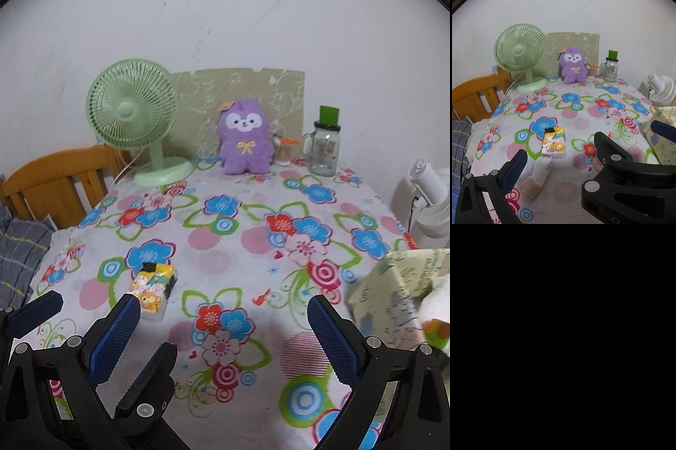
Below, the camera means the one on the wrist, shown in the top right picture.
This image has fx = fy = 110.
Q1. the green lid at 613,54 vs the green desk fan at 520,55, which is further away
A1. green lid

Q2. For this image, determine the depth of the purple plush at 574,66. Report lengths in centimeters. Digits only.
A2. 49

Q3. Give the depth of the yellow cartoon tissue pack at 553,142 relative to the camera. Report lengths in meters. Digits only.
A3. 0.23

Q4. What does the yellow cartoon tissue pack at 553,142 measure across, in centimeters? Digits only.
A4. 5

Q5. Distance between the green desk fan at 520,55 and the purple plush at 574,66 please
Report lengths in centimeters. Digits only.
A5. 27

